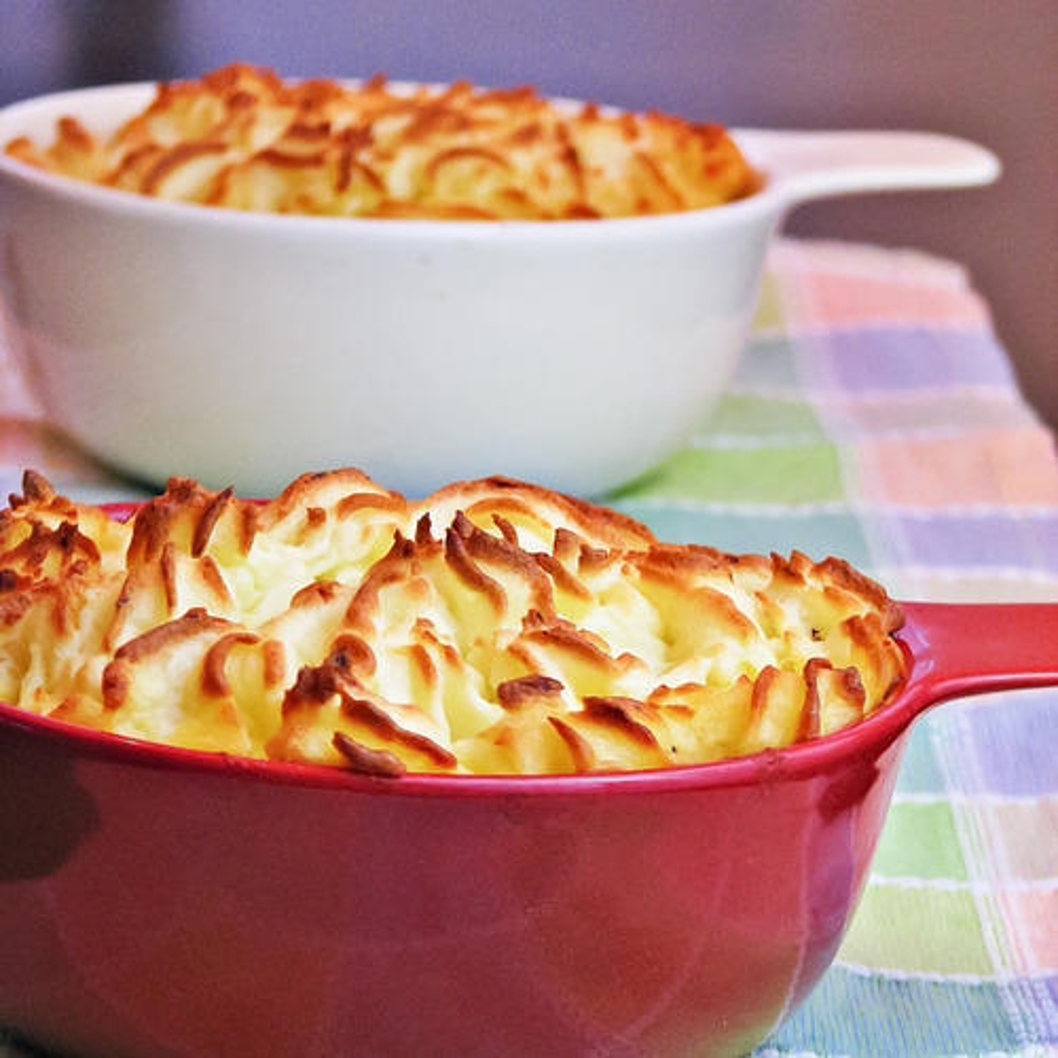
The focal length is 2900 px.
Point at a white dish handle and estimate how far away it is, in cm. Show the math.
Location: (864, 161)
Endpoints: (748, 155), (999, 166)
Apparent size = sqrt((999 - 748)^2 + (166 - 155)^2) = 251 px
Actual size ≈ 4.8 cm
Depth = focal length * actual size / apparent size = 2900 * 4.8 / 251 = 55.5 cm
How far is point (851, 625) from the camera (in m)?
0.379
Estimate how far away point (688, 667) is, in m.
0.372
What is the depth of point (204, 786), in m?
0.344
